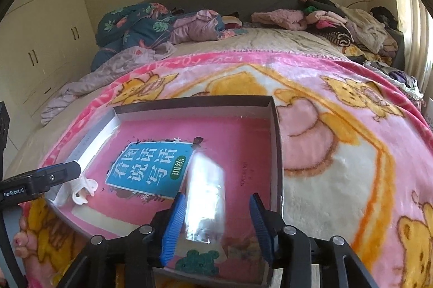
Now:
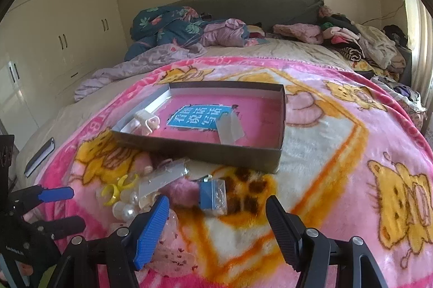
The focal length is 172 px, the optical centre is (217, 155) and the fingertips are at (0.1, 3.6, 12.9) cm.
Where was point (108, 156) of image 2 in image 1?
[53, 229]
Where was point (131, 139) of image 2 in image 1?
[61, 216]
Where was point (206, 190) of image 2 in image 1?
out of view
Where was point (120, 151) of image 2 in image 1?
[61, 223]
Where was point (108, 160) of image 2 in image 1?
[53, 235]
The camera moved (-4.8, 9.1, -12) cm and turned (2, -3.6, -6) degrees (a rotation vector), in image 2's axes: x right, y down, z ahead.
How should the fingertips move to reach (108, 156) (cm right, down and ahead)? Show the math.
Match in image 1: (53, 229)
Lens distortion: too large to triangulate
Depth ≈ 28.5 cm
Right of the camera ≈ -21.1 cm
Down from the camera ≈ 0.3 cm
Offset = (right, down, depth) − fingertips = (-21.1, 0.3, 28.5) − (0.1, 3.6, 12.9) = (-21.2, -3.3, 15.6) cm
Between the fingers? no
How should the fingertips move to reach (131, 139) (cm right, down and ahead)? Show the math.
Match in image 1: (61, 216)
Lens distortion: too large to triangulate
Depth ≈ 27.0 cm
Right of the camera ≈ -14.8 cm
Down from the camera ≈ -2.7 cm
Offset = (right, down, depth) − fingertips = (-14.8, -2.7, 27.0) − (0.1, 3.6, 12.9) = (-14.9, -6.3, 14.1) cm
Between the fingers? no
